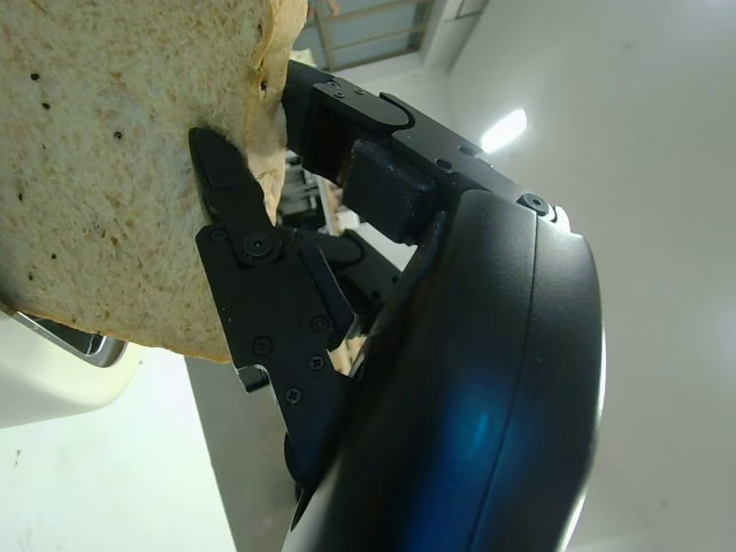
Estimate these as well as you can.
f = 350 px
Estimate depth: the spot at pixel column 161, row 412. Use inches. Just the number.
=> 17.2
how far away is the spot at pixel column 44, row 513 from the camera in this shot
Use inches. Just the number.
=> 10.8
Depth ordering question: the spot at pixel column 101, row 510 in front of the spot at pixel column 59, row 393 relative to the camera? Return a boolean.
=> false
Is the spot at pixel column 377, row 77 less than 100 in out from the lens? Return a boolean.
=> false
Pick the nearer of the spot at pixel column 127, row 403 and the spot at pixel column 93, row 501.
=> spot at pixel column 93, row 501
